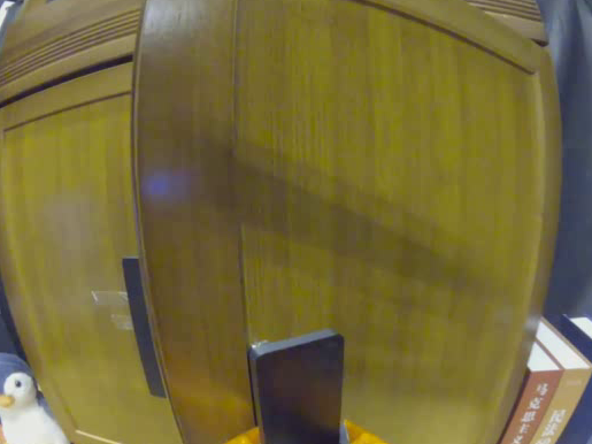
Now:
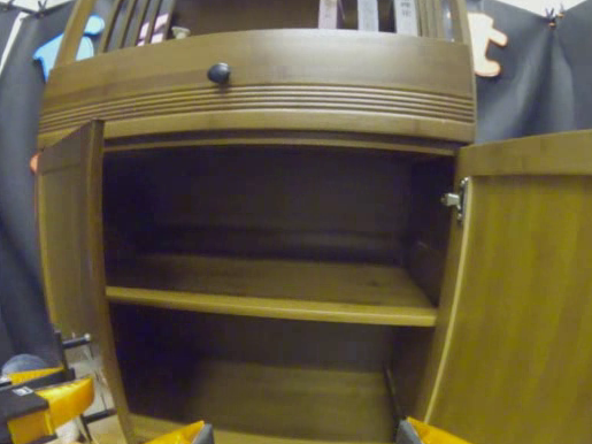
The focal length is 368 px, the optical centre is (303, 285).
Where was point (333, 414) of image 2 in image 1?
hidden
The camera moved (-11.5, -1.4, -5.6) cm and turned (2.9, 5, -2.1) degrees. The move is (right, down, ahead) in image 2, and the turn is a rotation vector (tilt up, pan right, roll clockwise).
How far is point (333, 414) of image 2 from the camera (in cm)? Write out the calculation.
Match in image 1: hidden, so can't triangulate
Estimated depth ≈ 70.3 cm
